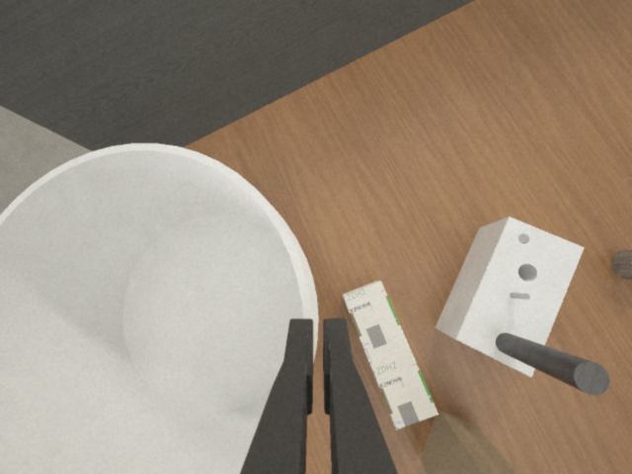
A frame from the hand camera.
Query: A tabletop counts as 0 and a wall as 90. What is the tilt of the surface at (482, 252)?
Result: 90°.
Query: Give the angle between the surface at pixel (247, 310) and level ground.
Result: 0°.
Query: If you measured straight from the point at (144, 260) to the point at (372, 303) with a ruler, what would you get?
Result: 225 mm.
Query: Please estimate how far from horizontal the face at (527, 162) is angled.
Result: 0°.
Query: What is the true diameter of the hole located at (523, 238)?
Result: 8 mm.
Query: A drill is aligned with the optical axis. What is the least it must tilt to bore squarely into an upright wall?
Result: 79°.
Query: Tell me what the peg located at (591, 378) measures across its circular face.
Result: 15 mm.
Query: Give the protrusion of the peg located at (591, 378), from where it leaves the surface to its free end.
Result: 68 mm.
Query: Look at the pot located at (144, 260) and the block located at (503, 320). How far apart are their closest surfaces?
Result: 99 mm.
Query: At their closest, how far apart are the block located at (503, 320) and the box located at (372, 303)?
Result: 31 mm.
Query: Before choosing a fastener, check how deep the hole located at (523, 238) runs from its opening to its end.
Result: 6 mm.
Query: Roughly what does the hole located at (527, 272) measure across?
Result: 13 mm.
